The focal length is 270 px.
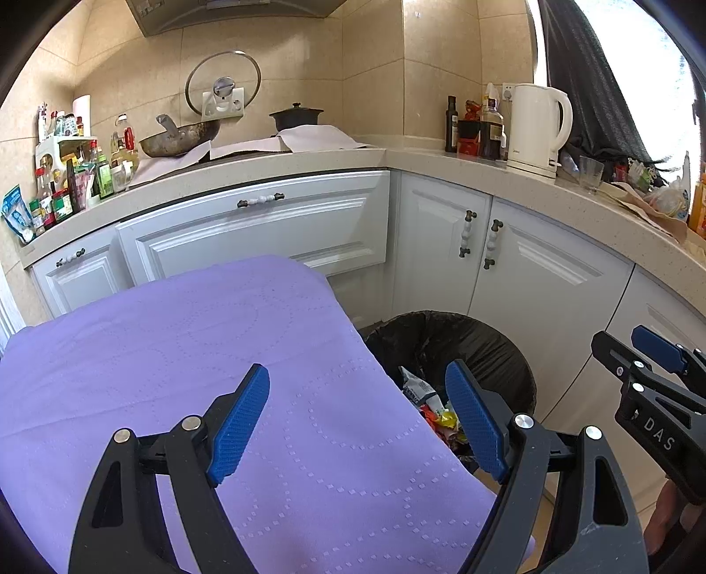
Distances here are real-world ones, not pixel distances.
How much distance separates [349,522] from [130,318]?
0.423 metres

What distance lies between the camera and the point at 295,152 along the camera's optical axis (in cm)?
63.2

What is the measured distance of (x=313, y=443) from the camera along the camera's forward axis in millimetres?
194

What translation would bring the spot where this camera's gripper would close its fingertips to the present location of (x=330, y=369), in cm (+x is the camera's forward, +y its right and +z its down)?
(13.0, -2.6, 3.8)

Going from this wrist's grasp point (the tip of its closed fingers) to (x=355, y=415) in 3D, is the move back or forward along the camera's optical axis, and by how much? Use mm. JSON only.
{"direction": "forward", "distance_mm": 85}

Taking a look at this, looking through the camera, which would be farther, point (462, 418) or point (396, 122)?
point (396, 122)

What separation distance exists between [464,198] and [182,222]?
0.682 m

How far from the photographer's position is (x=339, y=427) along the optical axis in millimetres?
207

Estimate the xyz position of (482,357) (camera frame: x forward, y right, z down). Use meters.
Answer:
(0.406, 0.207, 0.102)

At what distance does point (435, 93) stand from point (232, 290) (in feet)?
3.197

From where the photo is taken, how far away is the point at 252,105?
909 mm

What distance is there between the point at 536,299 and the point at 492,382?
0.755 feet

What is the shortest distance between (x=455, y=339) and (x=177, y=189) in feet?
2.321

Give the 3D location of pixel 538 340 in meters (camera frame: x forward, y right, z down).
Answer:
(0.495, 0.400, 0.097)

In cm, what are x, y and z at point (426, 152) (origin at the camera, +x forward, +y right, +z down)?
(63.8, 18.8, -38.5)

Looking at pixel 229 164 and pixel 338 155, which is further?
pixel 338 155

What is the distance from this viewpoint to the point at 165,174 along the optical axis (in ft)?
1.753

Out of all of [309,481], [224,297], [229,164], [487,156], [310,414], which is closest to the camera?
[309,481]

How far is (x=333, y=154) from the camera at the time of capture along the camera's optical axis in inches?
26.54

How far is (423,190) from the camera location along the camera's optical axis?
696 mm

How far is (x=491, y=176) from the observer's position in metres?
0.469

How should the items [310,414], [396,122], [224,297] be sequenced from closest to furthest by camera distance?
1. [310,414]
2. [224,297]
3. [396,122]

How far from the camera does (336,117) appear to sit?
1114 mm

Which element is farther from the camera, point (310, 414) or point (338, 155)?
point (338, 155)

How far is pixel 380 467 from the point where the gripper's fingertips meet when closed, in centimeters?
10.6

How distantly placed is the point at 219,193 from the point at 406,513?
68.8 cm

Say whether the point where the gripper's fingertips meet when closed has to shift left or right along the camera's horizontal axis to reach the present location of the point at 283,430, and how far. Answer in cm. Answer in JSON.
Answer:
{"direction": "left", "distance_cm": 6.2}
